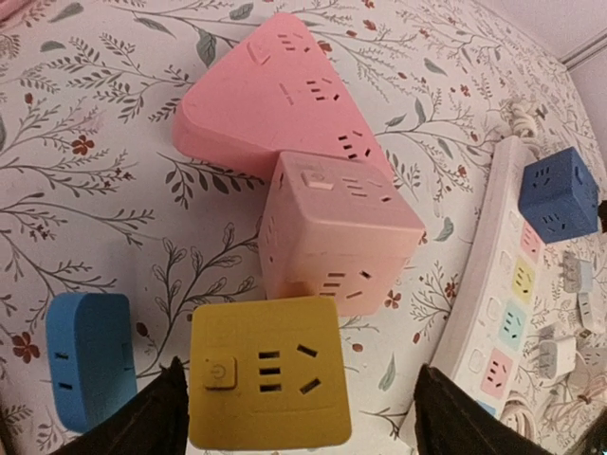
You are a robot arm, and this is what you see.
1. How far does the arm still need to advance before the fingertips are even with the white power strip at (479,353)?
73 mm
2. How far do I need to slide sideways to line up with the pink outlet at (272,97)?
Left 17 mm
3. What's the camera depth reading for the blue plug block at (560,190)?
202 mm
4. how far do the fingers have to go forward to get to the pink outlet at (272,97)
121 mm
5. Sideways and up-down adjustment to point the claw at the blue plug block at (560,190)?
Right 208 mm / up 24 mm
6. how much to nudge the hand left or right for the white power strip
Right 126 mm
7. How far the fingers are from the yellow plug block at (268,391)?
11 mm
